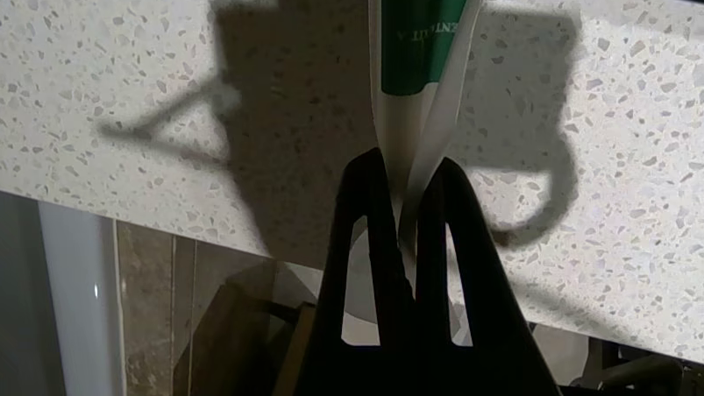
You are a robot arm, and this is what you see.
| camera range to pixel (673, 110) (millimetres) | 181 |
| 3D distance between pixel (657, 242) and pixel (636, 122) (millimetres) | 50 |
| extra depth of pixel (115, 374) over pixel (636, 122) (millimetres) | 501 |
| line length pixel (32, 154) to pixel (673, 110) (millimetres) | 239 |
